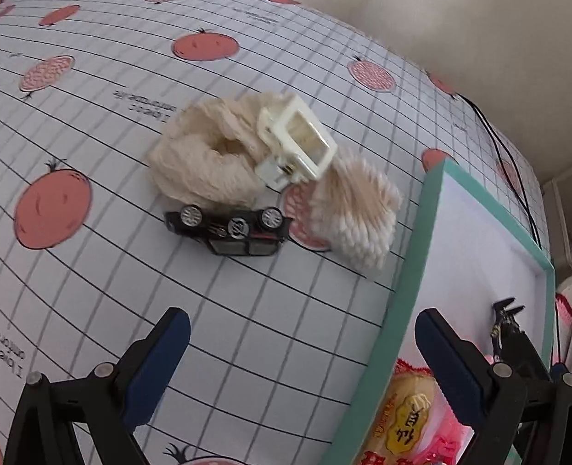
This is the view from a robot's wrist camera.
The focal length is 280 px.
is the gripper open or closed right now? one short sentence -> the gripper is open.
how far apart the spot at pixel (85, 282) and the teal box at pixel (417, 238) -> 23.9 centimeters.
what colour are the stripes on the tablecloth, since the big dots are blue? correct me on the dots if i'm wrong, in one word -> red
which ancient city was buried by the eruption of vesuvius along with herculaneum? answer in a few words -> pompeii, in roman italy
How far is the teal box at pixel (417, 238) from where the picture was taken? -> 20.7 centimeters.
Of the point at (375, 56) and the point at (419, 60), which is a longer way from the camera? -> The point at (419, 60).
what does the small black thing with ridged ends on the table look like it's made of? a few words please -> shiny black plastic
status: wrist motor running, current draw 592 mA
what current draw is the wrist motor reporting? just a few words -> 592 mA
